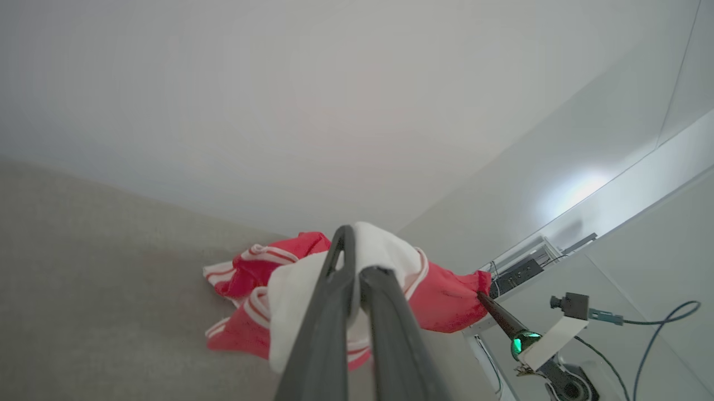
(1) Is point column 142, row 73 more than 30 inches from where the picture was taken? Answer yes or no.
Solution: No
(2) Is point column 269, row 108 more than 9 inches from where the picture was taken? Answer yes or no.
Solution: Yes
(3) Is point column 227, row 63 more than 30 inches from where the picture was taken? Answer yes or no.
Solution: No
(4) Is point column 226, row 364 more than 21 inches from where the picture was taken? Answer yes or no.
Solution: No
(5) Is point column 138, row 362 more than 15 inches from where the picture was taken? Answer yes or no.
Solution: No
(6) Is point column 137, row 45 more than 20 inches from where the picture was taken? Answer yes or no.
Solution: No
